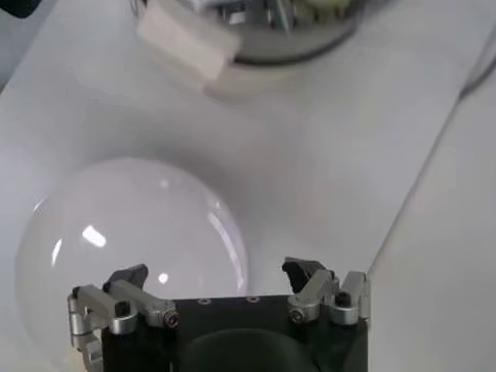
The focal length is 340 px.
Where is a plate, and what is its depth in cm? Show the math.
Position in the image: (125, 252)
Edge pixels: (16, 279), (228, 210)
Apparent size = sqrt((228 - 16)^2 + (279 - 210)^2) = 223 px
True size: about 30.2 cm
Distance = focal length * true size / apparent size = 340 * 30.2 / 223 = 46.0 cm
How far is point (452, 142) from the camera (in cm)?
53.1
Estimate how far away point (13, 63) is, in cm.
93.6
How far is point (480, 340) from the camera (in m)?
0.553
